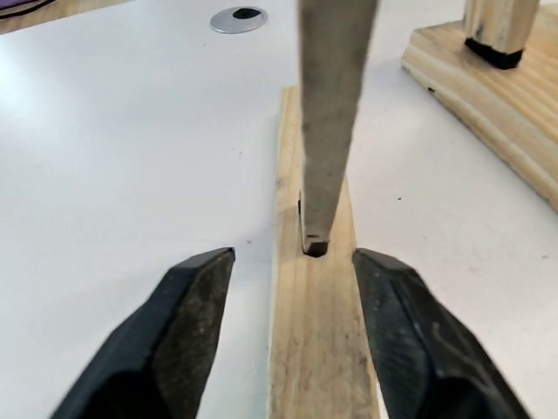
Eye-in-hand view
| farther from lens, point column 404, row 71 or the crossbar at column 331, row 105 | point column 404, row 71 |
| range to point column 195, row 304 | 6.6 cm |
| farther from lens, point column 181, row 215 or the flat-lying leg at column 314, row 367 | point column 181, row 215 |
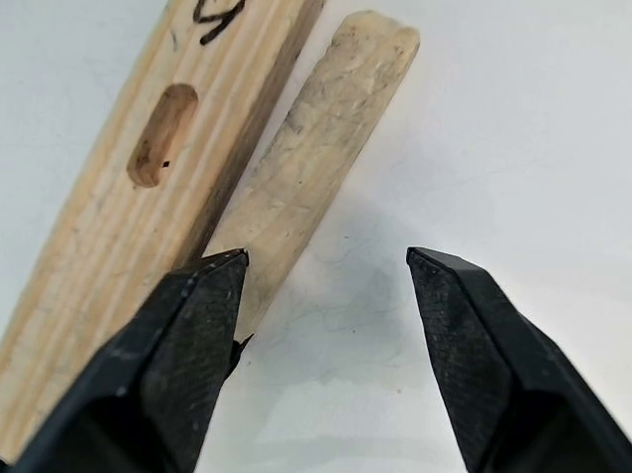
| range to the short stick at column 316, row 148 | 10.3 cm |
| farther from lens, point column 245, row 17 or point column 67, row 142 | point column 67, row 142 |
